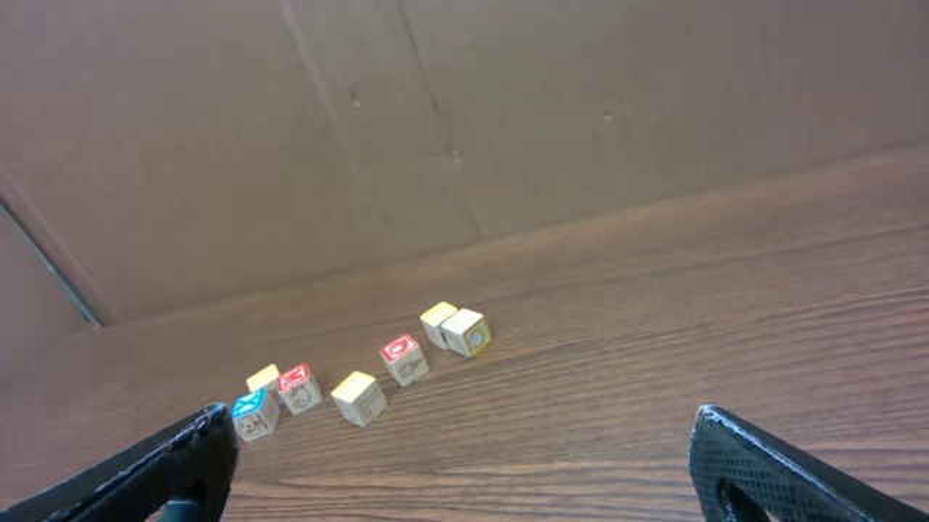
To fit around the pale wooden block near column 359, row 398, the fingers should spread 4.1 centimetres.
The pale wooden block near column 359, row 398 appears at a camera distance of 38.8 centimetres.
